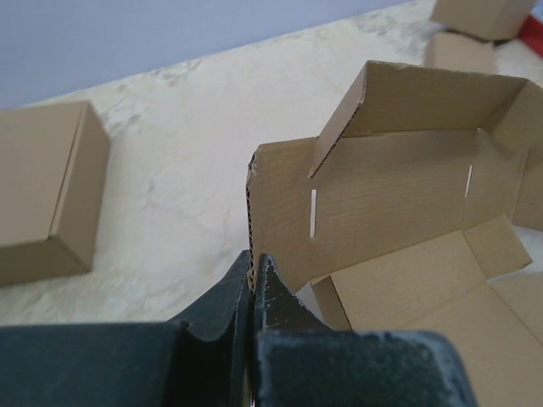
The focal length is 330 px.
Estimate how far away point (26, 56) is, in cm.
42.2
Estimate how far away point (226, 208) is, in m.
0.34
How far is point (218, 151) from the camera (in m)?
0.39
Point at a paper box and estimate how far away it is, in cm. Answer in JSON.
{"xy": [490, 20], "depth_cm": 46.6}
